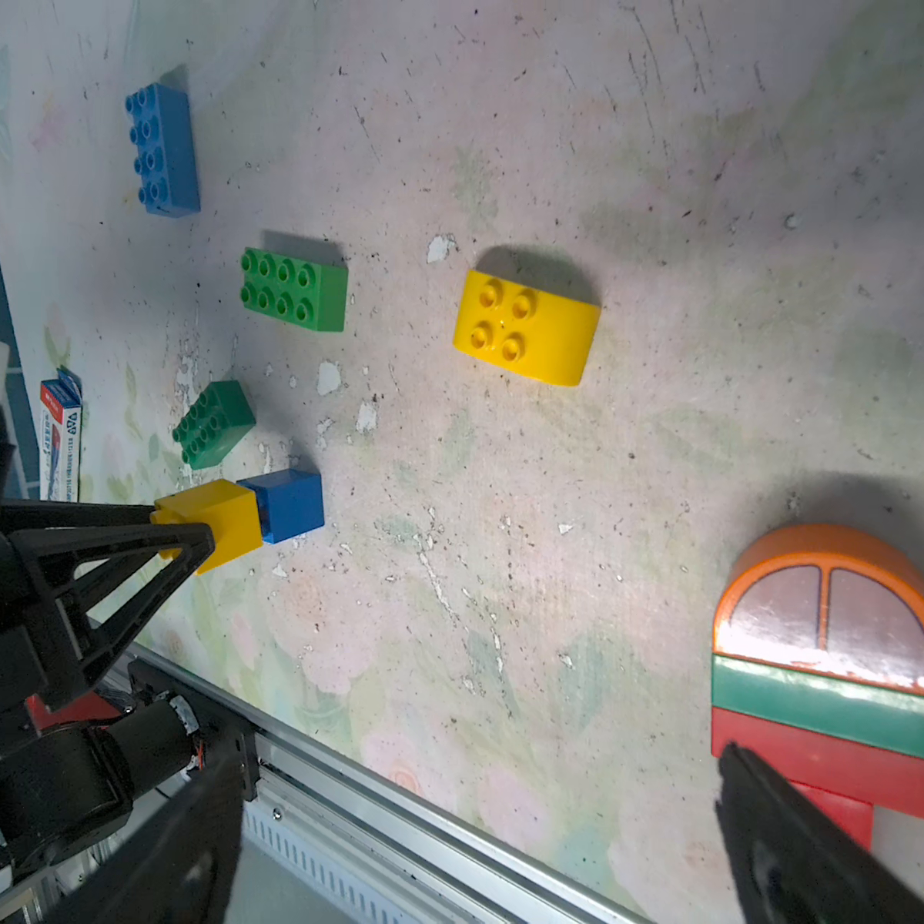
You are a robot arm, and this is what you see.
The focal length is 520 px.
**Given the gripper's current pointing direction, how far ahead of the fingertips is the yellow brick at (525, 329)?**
Around 0.152 m to go.

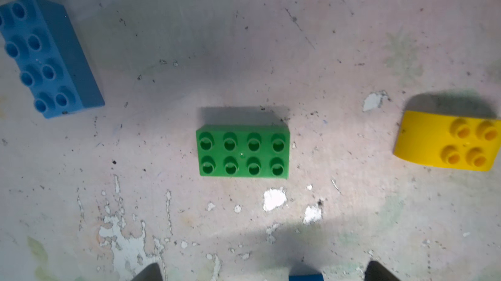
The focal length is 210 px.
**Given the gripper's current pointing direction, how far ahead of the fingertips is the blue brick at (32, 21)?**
Around 0.083 m to go.

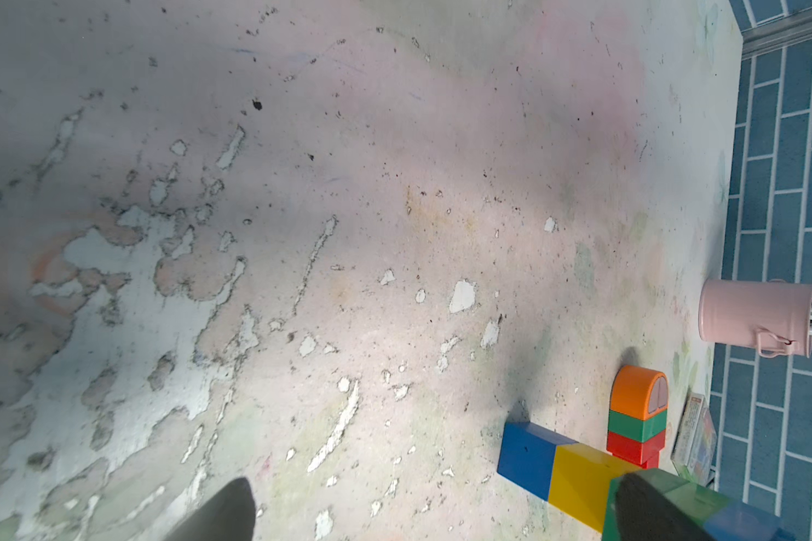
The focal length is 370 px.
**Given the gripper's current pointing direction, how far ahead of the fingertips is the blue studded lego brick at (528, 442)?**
Around 0.103 m to go.

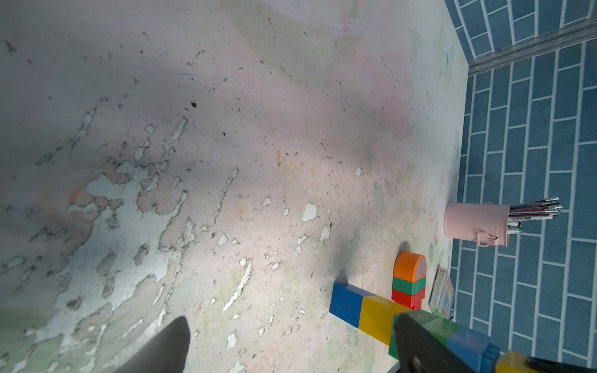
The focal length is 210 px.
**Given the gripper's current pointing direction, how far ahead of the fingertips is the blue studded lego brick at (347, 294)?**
Around 0.104 m to go.

